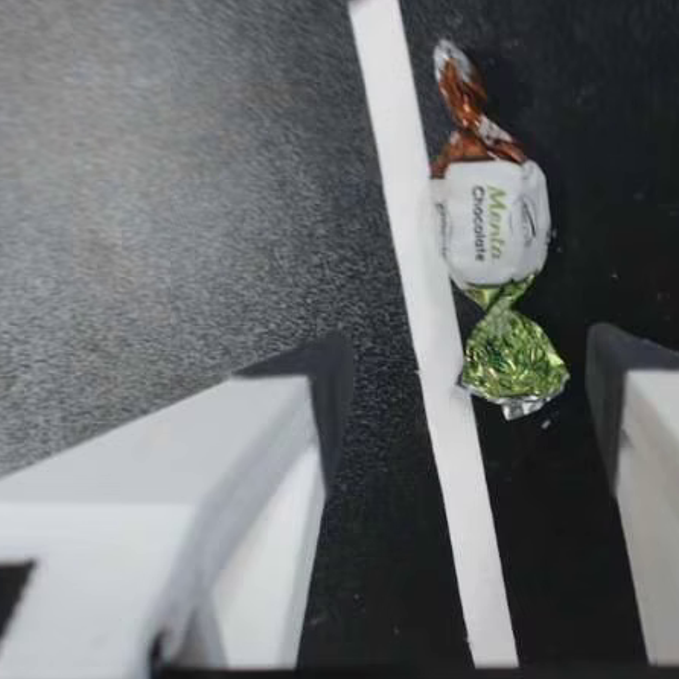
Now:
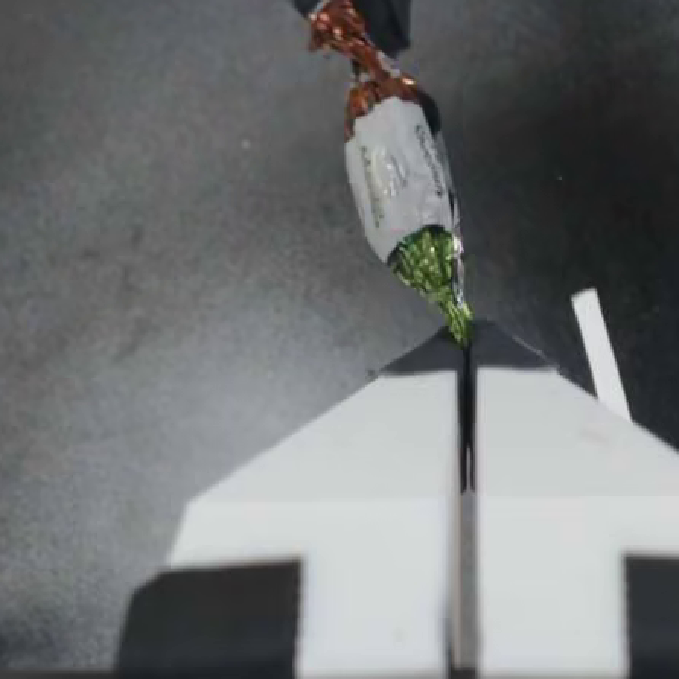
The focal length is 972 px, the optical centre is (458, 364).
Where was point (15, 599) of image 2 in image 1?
out of view
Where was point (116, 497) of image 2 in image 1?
out of view
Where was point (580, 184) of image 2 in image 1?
out of view
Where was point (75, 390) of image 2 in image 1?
out of view
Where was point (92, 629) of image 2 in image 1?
out of view
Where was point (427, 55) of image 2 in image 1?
out of view
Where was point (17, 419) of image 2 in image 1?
out of view
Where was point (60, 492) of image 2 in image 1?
out of view
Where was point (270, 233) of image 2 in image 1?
out of view
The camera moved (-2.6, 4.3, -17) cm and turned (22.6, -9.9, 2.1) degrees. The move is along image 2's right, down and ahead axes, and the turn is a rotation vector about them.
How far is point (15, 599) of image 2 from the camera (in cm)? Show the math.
Match in image 1: out of view, so can't triangulate
Depth by eye ≈ 39.7 cm
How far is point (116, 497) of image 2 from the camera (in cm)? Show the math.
Match in image 1: out of view, so can't triangulate
Depth by eye ≈ 39.5 cm
